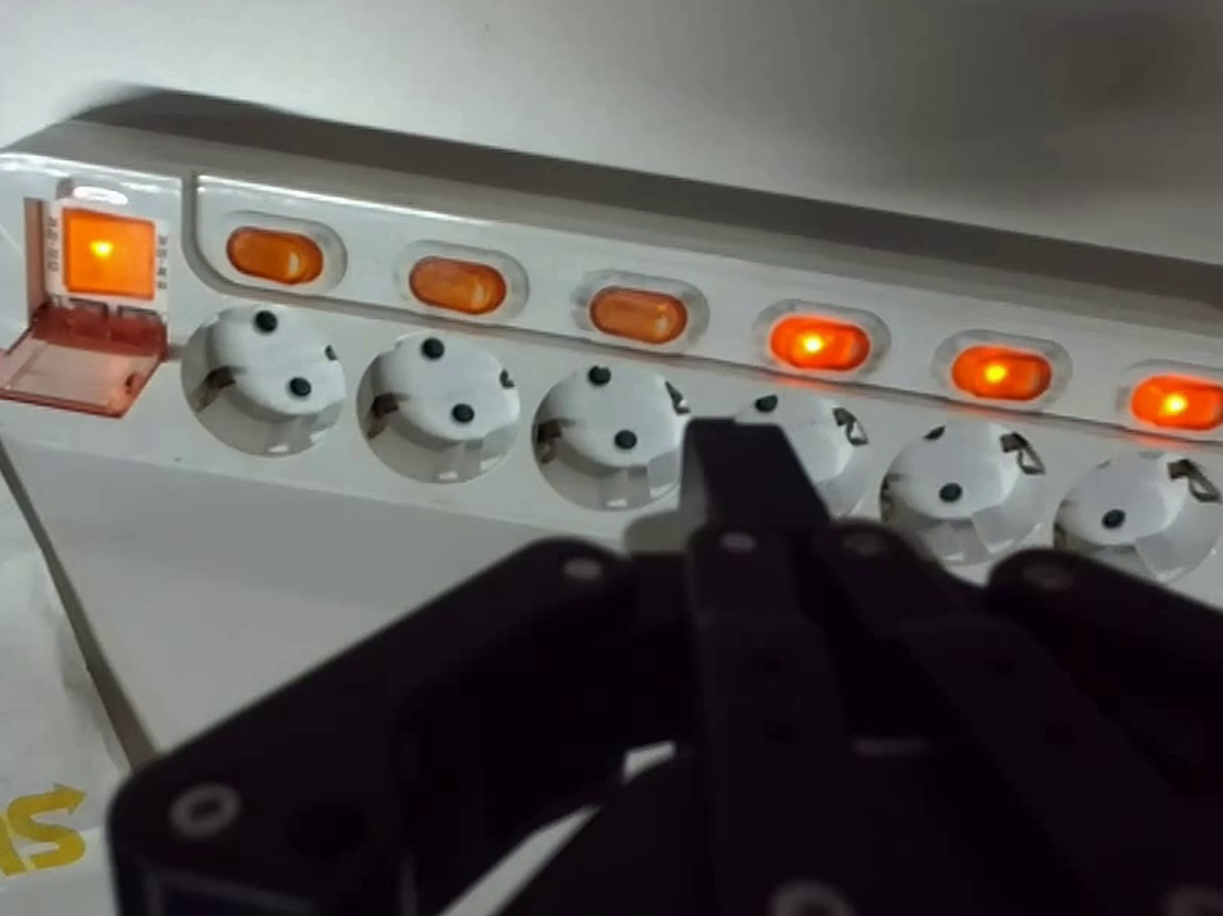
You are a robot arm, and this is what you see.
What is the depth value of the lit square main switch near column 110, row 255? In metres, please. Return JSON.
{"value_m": 0.260}
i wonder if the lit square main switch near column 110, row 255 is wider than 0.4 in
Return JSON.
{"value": true}
